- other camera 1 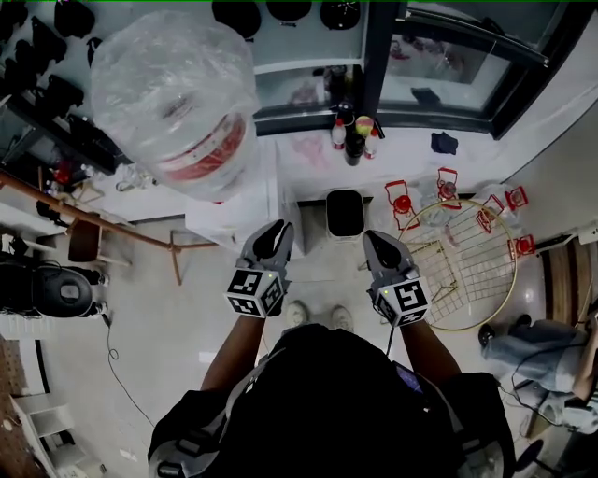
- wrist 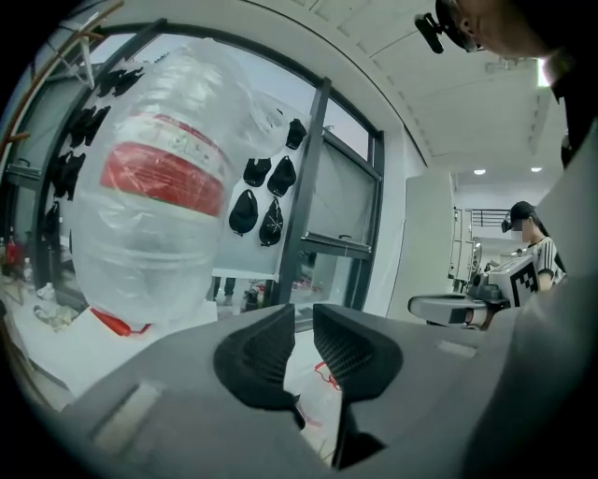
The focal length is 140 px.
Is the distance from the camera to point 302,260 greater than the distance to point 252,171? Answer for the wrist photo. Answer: Yes.
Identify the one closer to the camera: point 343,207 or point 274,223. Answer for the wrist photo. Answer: Point 274,223.
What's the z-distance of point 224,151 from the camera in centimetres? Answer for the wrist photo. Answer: 17.8cm.
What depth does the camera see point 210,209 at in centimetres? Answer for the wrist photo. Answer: 19.2cm.
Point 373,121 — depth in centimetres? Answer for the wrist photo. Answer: 126.1cm.
